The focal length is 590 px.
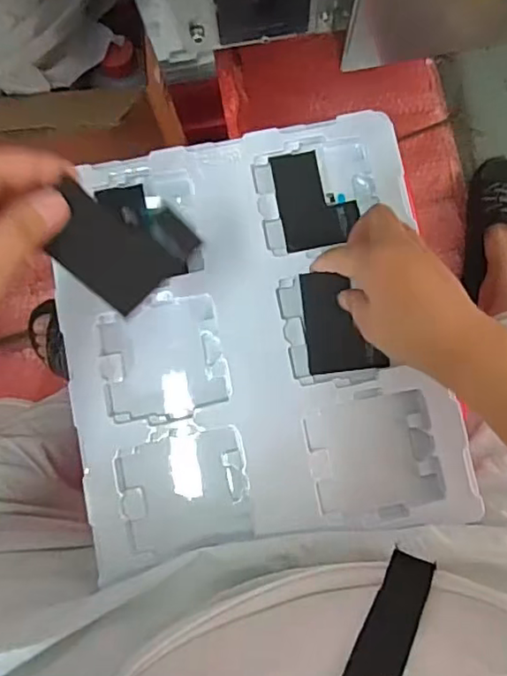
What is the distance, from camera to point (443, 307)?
13.22 inches

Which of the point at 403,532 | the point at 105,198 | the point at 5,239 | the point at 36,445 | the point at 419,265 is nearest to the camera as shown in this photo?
the point at 5,239

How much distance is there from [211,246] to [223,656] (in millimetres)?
266

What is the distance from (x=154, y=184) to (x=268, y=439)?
0.215m

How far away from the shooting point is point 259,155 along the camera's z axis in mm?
453

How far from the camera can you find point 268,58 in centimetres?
89.4

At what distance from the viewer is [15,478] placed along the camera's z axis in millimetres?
526

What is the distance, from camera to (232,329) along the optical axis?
45.0cm

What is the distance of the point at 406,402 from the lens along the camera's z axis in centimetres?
44.5

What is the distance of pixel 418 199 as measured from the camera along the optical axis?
95.5 centimetres

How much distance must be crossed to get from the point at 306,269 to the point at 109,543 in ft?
0.804

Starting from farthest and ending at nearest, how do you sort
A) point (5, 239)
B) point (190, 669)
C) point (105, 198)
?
point (105, 198)
point (190, 669)
point (5, 239)

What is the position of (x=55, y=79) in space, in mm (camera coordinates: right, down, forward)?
(-229, -299, 671)

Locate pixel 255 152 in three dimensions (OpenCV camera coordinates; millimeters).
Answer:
(2, -145, 452)

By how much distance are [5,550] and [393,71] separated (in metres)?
0.863

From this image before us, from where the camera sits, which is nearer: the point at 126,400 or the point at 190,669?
the point at 190,669

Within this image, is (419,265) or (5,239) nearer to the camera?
(5,239)

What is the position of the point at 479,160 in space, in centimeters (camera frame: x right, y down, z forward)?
(37.8, -29.8, 96.0)

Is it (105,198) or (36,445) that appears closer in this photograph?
(105,198)

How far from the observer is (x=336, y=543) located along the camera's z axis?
0.414 m

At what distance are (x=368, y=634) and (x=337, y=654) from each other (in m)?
0.018

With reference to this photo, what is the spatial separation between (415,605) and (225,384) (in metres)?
0.203

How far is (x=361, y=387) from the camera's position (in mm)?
447
